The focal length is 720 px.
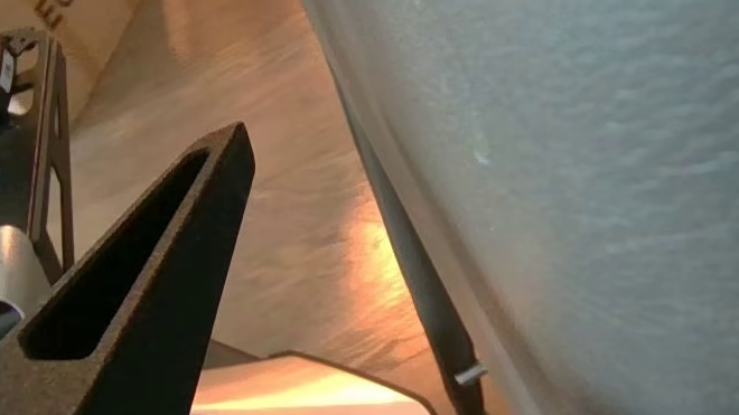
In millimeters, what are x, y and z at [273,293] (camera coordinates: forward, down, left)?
(999, 113, 122)

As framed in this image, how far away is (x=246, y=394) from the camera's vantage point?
0.598 m

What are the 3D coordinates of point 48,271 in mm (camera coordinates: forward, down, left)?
(442, 35, 179)

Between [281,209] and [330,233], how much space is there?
0.103 m

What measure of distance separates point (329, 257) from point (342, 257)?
0.019m

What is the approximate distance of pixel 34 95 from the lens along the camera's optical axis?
0.527 meters

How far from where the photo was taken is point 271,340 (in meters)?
0.960

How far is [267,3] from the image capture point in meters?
1.445

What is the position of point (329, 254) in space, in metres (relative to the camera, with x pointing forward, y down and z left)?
(1.002, 0.062, 0.049)

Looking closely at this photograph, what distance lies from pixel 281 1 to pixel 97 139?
42.2cm

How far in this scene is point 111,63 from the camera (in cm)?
150.2

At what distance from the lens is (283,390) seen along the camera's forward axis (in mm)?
593

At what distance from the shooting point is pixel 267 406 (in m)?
0.588

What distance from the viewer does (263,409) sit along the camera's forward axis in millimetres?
587

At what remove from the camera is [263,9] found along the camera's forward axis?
143.6 centimetres
